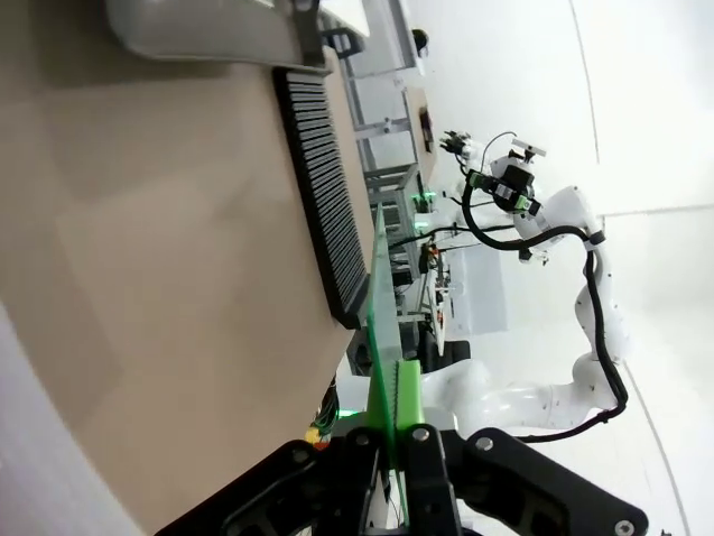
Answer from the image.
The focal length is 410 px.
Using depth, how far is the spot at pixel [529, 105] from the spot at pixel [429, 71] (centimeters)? Around 107 cm
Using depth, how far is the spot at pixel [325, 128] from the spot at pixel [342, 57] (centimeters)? Around 303 cm
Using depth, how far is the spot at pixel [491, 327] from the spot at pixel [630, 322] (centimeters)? Around 269 cm
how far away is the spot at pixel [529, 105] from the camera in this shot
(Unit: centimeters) Around 362 cm
